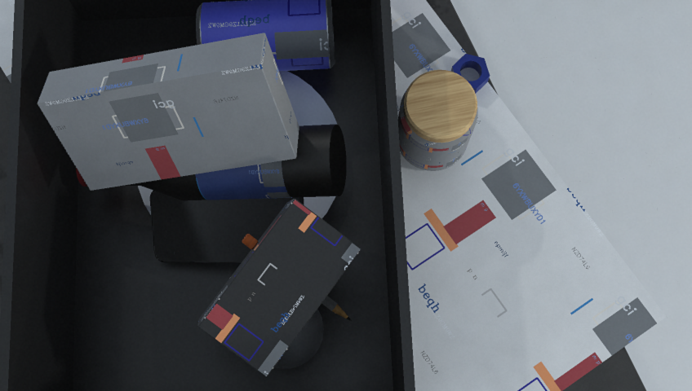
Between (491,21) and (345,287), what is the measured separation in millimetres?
935

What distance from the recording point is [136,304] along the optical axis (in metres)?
0.873

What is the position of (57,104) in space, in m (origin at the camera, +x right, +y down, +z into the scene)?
(-0.217, -0.069, 0.723)

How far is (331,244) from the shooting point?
0.731 metres

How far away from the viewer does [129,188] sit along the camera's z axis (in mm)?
901

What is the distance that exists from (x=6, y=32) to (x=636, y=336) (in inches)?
26.28

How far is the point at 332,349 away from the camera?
2.828 ft

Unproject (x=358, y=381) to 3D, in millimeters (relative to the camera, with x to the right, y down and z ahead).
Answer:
(11, 166, 855)

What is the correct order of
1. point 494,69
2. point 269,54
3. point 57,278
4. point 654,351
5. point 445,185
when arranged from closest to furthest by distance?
1. point 269,54
2. point 57,278
3. point 445,185
4. point 654,351
5. point 494,69

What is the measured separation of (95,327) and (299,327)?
240 mm

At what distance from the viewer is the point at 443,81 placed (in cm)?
82.7

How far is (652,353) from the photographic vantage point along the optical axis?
5.046 ft

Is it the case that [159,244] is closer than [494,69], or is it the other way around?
[159,244]

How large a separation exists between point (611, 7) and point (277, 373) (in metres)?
1.104

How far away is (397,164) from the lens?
0.732 m

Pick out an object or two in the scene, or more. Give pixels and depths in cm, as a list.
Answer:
- box (172, 112): 72.6 cm

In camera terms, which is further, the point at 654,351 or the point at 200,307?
the point at 654,351

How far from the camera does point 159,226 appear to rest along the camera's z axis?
2.827ft
